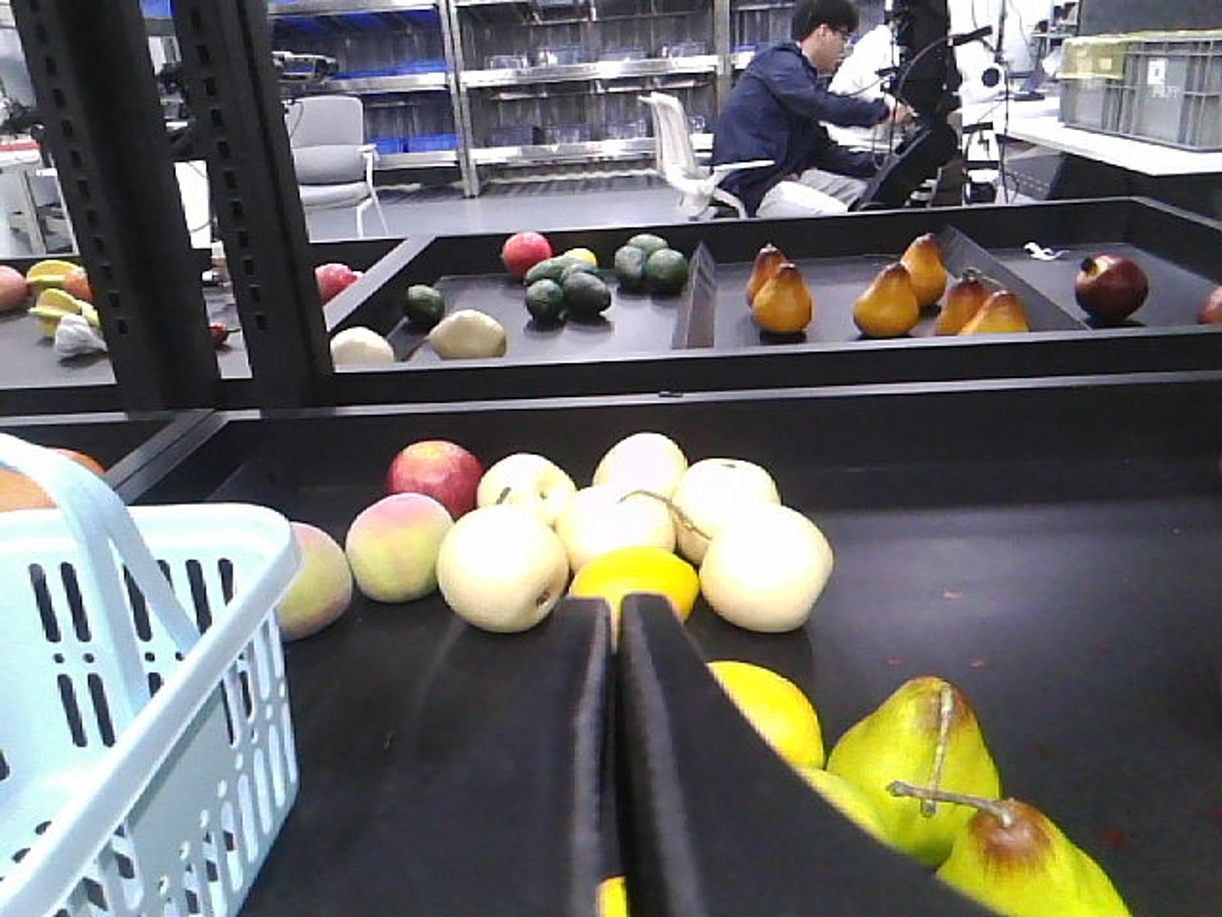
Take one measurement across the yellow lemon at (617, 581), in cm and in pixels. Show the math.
Actual size ≈ 8.0 cm
Edge pixels: (573, 580), (699, 584)
Size in the image = √((699 - 573)² + (584 - 580)²) = 126 px
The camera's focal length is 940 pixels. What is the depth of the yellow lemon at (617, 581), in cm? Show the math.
Depth = focal length · actual size / size in the image = 940 · 8.0 / 126 = 59.7 cm
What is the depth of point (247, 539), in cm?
46.7
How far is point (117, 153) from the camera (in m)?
0.829
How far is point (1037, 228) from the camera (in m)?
1.524
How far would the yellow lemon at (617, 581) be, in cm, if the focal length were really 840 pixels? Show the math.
Depth = focal length · actual size / size in the image = 840 · 8.0 / 126 = 53.3 cm
